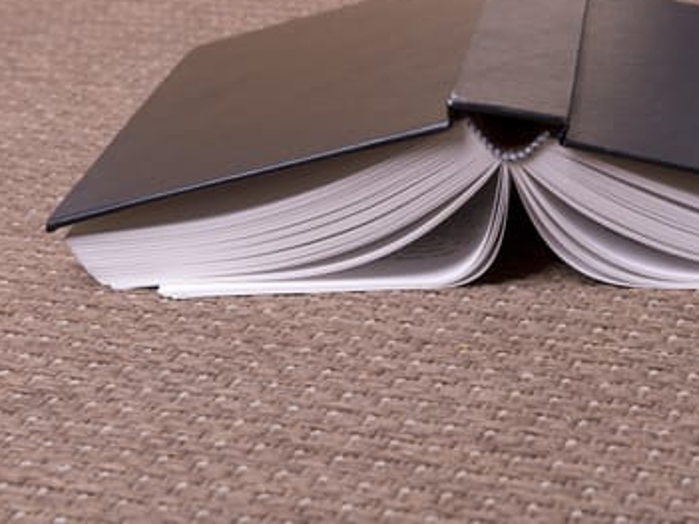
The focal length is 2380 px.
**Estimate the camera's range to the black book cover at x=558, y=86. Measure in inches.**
About 31.7 inches

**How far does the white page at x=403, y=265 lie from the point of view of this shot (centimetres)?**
About 82.9 centimetres

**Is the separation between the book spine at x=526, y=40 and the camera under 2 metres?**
Yes

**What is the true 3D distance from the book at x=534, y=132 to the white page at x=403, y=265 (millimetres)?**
About 67 millimetres

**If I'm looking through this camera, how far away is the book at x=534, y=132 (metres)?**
About 0.810 metres

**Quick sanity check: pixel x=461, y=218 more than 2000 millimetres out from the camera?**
No

